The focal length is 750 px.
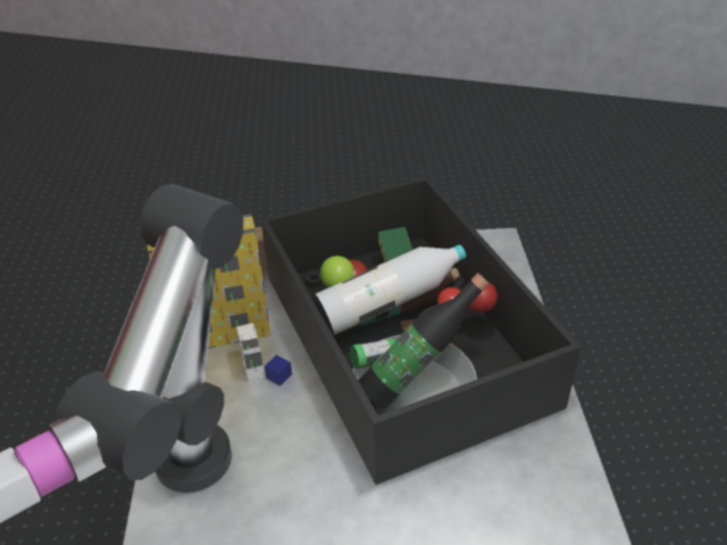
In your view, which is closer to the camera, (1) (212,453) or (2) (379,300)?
(1) (212,453)

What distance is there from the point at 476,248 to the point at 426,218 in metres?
0.239

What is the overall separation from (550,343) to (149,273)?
0.734 m

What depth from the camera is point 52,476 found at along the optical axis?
2.904ft

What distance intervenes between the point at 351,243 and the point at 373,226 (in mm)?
64

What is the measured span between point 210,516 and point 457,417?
44.5cm

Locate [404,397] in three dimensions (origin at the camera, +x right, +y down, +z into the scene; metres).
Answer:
(0.080, 0.241, 1.435)

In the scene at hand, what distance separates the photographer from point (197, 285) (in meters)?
1.069

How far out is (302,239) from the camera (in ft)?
5.486

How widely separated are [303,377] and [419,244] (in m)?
0.486

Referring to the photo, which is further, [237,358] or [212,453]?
[237,358]

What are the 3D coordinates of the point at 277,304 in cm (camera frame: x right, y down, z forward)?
(-18.8, 7.1, 165.5)

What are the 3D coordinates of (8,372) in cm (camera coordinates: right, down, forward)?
(-118.8, 33.7, 256.7)

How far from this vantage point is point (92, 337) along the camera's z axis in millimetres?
2683

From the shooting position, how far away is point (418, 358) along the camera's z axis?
135.2cm

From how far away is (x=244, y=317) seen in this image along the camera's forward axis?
5.018 feet

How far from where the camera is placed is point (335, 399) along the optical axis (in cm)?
140.7

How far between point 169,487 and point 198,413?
183mm

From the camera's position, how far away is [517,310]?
4.802ft

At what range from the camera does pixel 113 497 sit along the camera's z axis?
7.171 ft
